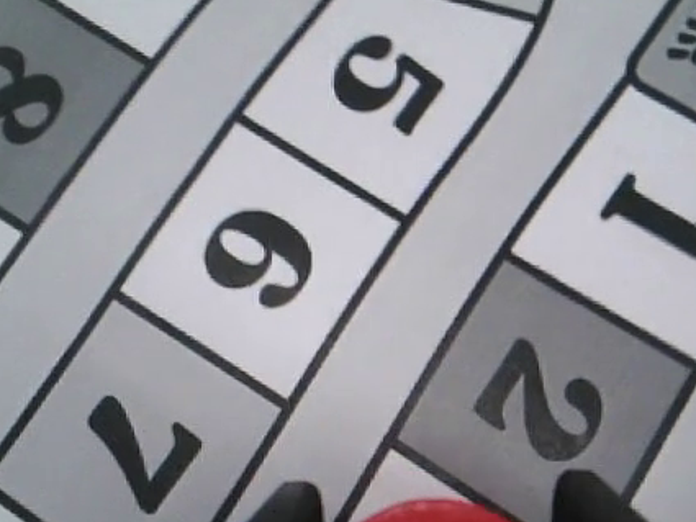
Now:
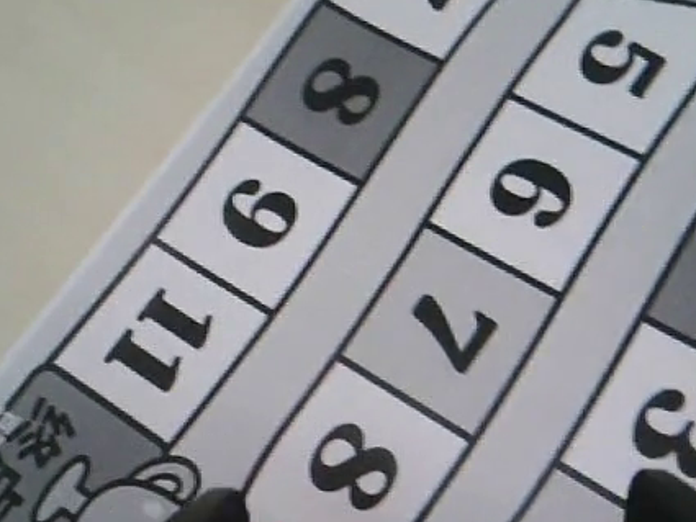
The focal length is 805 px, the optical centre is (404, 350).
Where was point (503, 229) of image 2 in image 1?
[218, 308]
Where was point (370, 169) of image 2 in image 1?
[44, 210]
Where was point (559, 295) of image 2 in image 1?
[286, 404]
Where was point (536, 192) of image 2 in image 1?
[264, 257]
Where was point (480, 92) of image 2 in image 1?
[200, 110]
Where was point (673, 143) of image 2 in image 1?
[444, 200]
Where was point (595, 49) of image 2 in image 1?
[354, 61]
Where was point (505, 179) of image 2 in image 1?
[225, 236]
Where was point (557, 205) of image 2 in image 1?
[291, 278]
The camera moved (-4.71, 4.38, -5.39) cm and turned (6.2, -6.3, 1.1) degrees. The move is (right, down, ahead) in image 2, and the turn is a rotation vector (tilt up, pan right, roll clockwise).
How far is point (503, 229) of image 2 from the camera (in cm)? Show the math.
Same point in image 1: (218, 308)
Lens distortion: small
Without the rotation = (218, 308) rotated by (-6.2, 6.3, -1.1) degrees = (309, 398)
Parallax in x = 309 - 503 = -194 px
Pixels from centre = 309 - 404 = -95 px
Depth = (focal length * move right - pixels from centre * move ahead) / parallax = (805 * (-4.71) - (-95) * (-5.39)) / (-194) = (-3791.55 - 512.05) / (-194) = -4303.6 / (-194) = 22.2 cm
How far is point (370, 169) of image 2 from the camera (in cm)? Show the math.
Same point in image 1: (44, 210)
Lens distortion: small
Without the rotation = (44, 210) rotated by (-6.2, 6.3, -1.1) degrees = (148, 308)
Parallax in x = 148 - 370 = -222 px
Pixels from centre = 148 - 404 = -256 px
Depth = (focal length * move right - pixels from centre * move ahead) / parallax = (805 * (-4.71) - (-256) * (-5.39)) / (-222) = (-3791.55 - 1379.84) / (-222) = -5171.39 / (-222) = 23.3 cm
